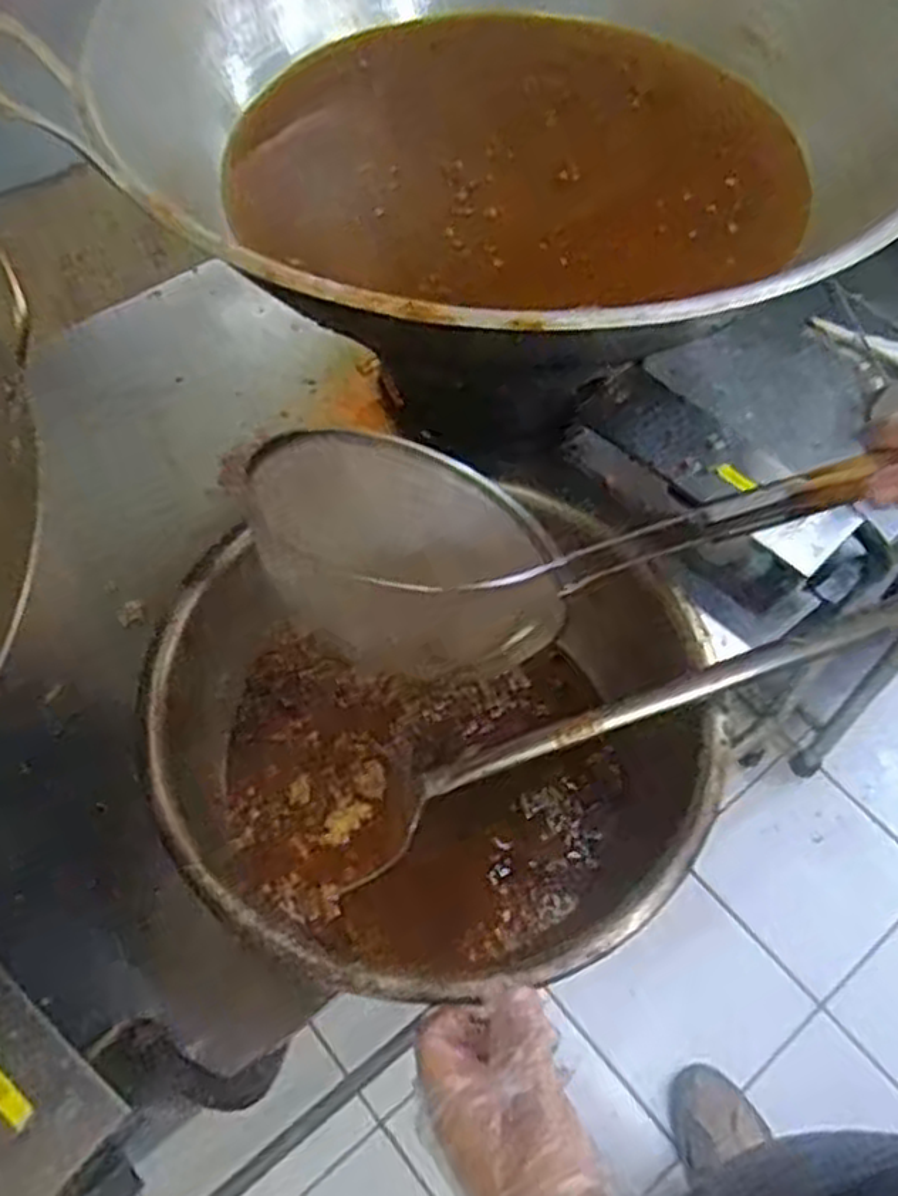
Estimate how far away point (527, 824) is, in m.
0.59
